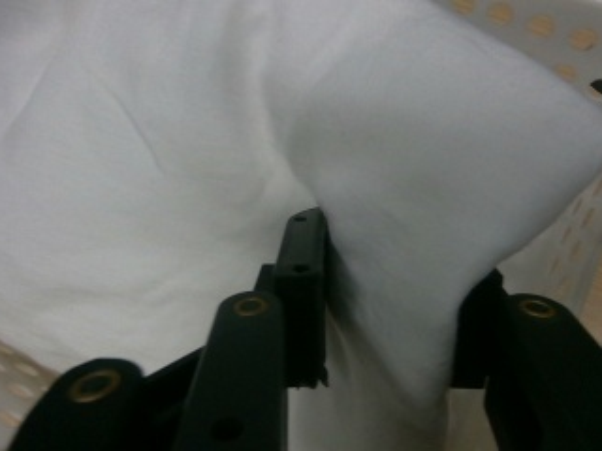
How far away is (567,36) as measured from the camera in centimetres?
13.9

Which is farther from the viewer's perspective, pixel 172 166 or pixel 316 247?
pixel 172 166

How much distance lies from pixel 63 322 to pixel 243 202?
0.083 meters

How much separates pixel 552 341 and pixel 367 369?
0.035 meters

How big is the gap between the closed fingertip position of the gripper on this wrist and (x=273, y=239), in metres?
0.026

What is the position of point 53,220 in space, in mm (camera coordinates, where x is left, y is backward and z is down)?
(90, -154, -2)

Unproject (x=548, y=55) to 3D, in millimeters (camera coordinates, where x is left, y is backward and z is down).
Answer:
(-94, -148, -64)

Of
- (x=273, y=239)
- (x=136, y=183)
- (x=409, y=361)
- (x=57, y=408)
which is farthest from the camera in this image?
(x=136, y=183)

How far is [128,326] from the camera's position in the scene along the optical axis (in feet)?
0.463

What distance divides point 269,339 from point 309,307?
0.046 feet

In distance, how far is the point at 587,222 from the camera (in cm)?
14.0

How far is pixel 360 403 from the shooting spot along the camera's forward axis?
84 mm

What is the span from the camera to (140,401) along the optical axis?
57mm

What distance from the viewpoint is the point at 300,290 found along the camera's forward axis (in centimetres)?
7.3

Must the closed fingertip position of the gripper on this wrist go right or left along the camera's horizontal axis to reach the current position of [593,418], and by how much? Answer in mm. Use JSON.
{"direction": "right", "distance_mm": 18}

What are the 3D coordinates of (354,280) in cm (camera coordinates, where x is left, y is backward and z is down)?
(-1.1, -8.3, 1.1)

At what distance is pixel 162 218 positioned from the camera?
0.454 ft

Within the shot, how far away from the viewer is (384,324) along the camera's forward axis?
0.258 feet

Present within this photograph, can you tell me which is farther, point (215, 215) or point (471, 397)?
point (215, 215)

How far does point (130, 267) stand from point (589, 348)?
13.1 cm

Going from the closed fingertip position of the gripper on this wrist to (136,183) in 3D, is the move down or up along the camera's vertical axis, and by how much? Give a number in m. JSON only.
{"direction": "up", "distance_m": 0.021}

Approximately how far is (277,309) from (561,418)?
42 mm

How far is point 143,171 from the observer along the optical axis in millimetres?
143

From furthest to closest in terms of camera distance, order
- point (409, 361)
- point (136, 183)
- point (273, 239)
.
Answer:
point (136, 183) → point (273, 239) → point (409, 361)

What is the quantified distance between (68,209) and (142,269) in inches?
1.56

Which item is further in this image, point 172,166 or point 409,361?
point 172,166

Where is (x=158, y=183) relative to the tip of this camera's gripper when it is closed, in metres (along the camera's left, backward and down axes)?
(0.064, -0.028, -0.021)
